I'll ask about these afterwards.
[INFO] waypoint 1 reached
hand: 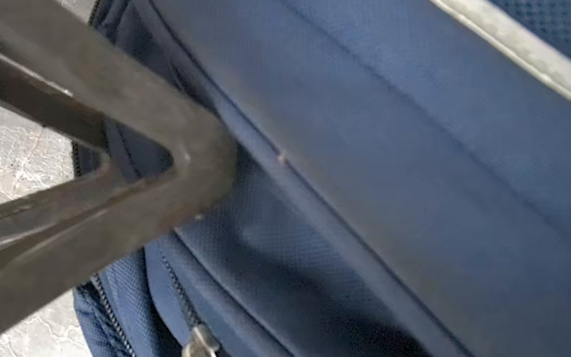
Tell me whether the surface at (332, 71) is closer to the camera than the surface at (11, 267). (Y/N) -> N
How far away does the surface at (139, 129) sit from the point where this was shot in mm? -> about 97 millimeters
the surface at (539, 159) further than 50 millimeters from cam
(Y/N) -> Y
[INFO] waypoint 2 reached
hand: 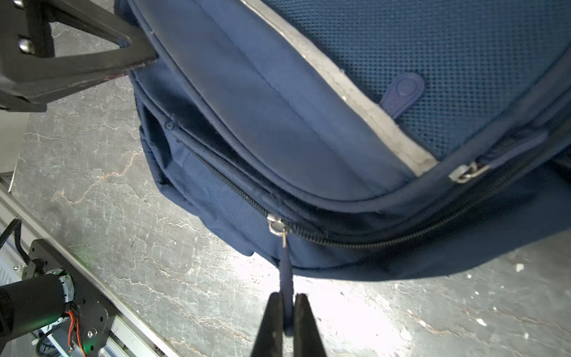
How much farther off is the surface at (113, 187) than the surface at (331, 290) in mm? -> about 112 millimeters
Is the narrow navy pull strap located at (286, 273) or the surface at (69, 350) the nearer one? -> the narrow navy pull strap located at (286, 273)
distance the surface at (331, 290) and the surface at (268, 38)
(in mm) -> about 200 millimeters
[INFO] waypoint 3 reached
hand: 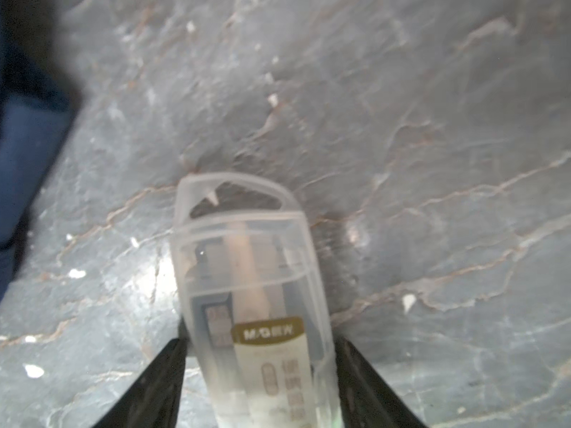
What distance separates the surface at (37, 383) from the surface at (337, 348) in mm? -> about 132 millimeters
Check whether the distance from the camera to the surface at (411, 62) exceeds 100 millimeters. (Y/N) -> N
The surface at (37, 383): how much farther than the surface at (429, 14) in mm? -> about 30 millimeters
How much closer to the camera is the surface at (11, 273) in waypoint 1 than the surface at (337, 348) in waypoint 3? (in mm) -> 20 millimeters
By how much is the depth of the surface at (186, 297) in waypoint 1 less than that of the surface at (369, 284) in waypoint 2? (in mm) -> 76 millimeters
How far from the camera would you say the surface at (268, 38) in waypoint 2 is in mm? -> about 119 millimeters
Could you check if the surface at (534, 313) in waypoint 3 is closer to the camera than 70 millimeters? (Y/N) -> N
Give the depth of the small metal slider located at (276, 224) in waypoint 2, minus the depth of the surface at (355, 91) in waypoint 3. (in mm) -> 47 millimeters
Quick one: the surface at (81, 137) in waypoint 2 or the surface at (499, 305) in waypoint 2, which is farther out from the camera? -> the surface at (81, 137) in waypoint 2
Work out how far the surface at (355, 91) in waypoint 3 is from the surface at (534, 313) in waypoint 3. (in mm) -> about 101 millimeters
